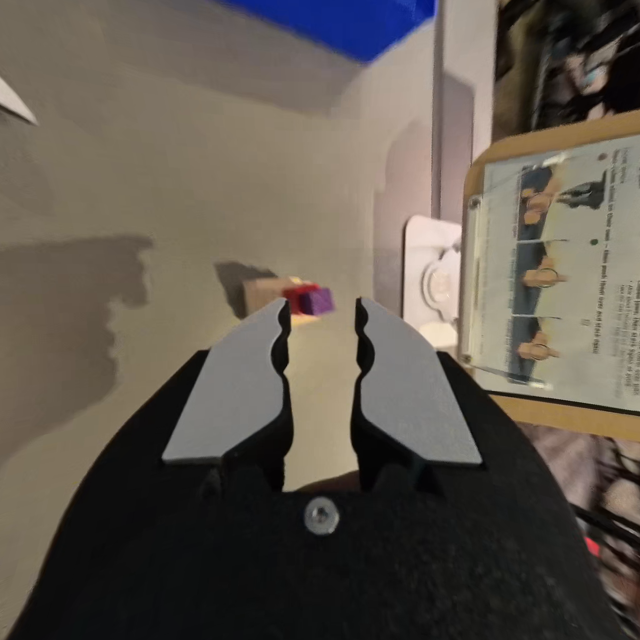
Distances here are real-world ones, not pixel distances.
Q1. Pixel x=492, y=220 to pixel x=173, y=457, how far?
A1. That's roughly 401 mm.

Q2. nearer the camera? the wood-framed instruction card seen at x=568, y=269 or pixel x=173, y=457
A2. Pixel x=173, y=457 sits closer.

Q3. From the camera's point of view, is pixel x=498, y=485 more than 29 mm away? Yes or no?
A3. Yes

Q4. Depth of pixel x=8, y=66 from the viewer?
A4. About 226 mm from the camera.

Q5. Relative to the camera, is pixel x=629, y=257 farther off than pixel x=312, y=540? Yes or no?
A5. Yes

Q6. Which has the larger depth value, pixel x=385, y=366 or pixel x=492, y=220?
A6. Probably pixel x=492, y=220.

